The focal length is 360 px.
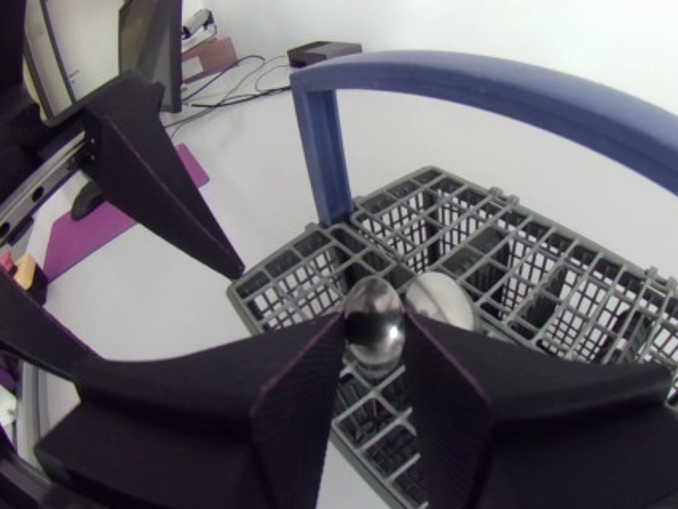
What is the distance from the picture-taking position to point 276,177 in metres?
0.502

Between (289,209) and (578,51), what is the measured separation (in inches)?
21.25

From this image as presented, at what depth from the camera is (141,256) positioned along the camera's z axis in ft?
1.425

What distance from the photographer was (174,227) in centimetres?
12.5

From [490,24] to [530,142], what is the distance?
31.4 centimetres

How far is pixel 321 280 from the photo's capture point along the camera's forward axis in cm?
17.5

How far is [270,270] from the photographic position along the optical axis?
180 millimetres

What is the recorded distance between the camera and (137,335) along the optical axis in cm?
33.2

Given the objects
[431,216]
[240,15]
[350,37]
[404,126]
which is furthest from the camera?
[240,15]

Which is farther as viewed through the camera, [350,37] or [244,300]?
[350,37]

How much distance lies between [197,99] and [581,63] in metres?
1.015

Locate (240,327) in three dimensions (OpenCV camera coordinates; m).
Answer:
(-0.090, 0.067, 0.317)

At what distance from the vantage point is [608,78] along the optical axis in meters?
0.421

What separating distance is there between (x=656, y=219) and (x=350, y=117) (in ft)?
1.680

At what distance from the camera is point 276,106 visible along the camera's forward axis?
746 mm

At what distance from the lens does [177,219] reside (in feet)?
0.399

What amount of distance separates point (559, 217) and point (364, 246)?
265 mm

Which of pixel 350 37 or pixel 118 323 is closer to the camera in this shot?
pixel 118 323

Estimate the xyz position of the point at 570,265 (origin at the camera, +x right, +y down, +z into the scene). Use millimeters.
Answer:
(101, 7, 137)

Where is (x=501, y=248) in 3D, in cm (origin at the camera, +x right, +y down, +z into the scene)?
(7.4, -0.2, 15.4)

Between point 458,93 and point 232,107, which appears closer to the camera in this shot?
point 458,93

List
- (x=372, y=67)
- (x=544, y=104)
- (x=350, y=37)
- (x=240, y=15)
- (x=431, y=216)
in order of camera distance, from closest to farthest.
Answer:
(x=544, y=104) < (x=372, y=67) < (x=431, y=216) < (x=350, y=37) < (x=240, y=15)
